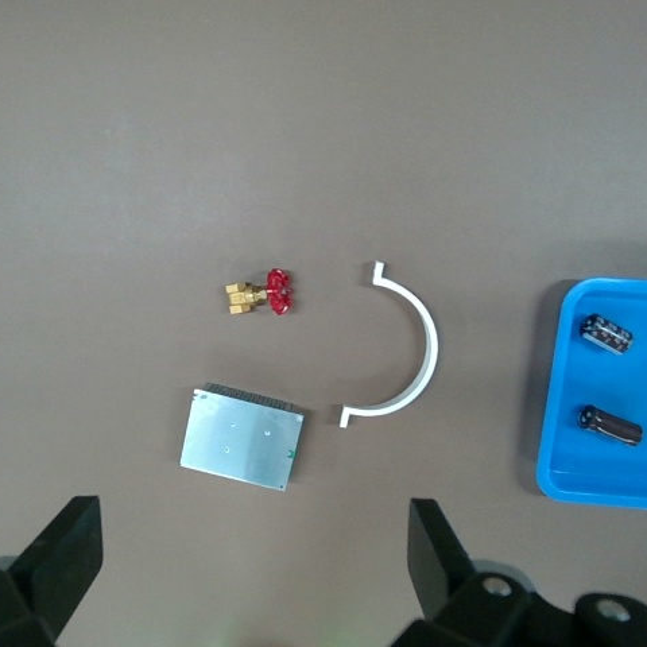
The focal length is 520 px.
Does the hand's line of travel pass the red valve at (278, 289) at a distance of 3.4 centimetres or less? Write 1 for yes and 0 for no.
0
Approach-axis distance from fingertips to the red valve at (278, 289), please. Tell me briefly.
42.1 centimetres from the fingertips.
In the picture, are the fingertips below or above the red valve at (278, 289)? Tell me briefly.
In the picture, the fingertips are below the red valve at (278, 289).
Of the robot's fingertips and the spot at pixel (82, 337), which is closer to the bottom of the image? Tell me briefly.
The robot's fingertips are nearer the bottom of the image than the spot at pixel (82, 337).
